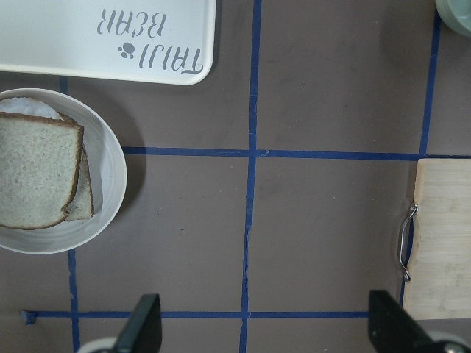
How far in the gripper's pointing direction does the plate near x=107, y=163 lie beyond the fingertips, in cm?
In the gripper's forward direction, the gap from the tips to the plate near x=107, y=163 measures 28.6 centimeters.
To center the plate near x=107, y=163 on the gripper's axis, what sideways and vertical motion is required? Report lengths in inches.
The in-plane displacement from the gripper axis to the plate near x=107, y=163 amounts to 7.1 inches to the left and 1.7 inches up.
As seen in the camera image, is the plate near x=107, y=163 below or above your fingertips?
In the camera image, the plate near x=107, y=163 is above the fingertips.
